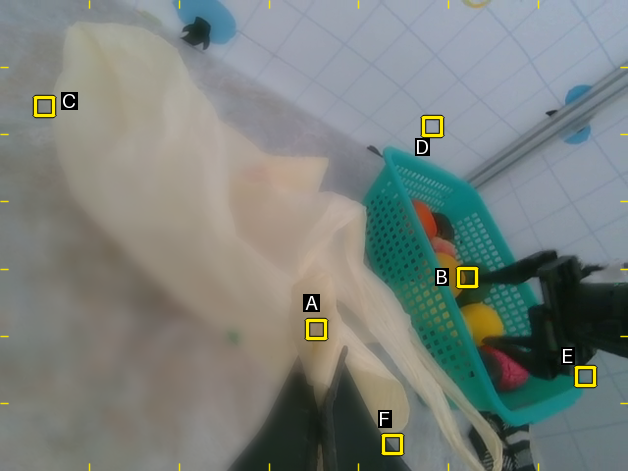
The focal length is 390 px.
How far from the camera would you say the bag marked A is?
~0.094 metres
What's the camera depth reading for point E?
~0.608 metres
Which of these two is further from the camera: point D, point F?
point D
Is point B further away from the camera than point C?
yes
